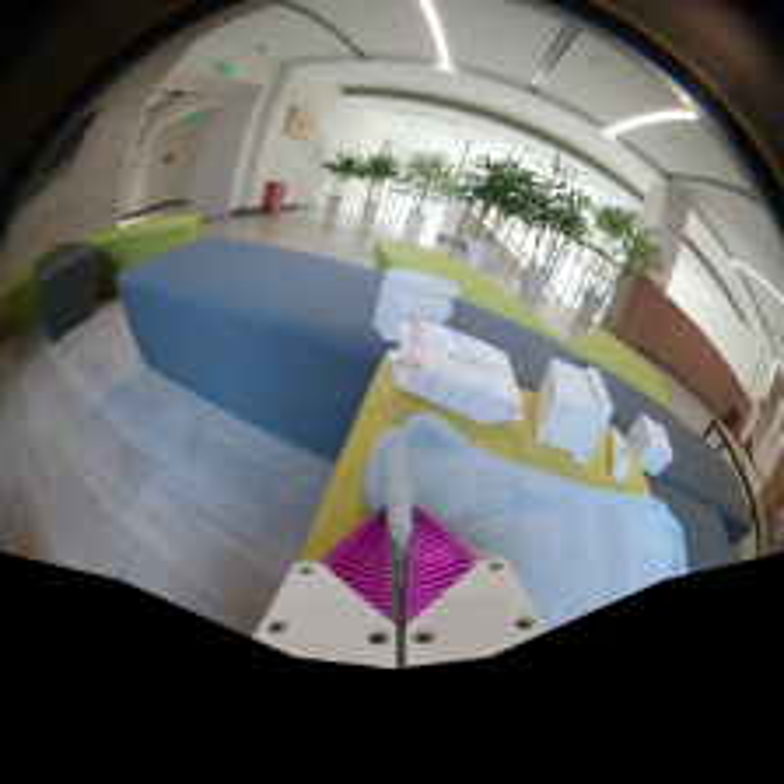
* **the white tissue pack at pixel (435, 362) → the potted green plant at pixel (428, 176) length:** 615 cm
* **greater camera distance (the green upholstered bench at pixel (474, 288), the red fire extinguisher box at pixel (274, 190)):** The red fire extinguisher box
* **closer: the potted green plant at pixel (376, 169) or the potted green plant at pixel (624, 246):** The potted green plant at pixel (624, 246)
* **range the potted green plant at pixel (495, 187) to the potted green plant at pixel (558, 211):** 88 cm
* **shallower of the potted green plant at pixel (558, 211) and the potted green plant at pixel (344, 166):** The potted green plant at pixel (558, 211)
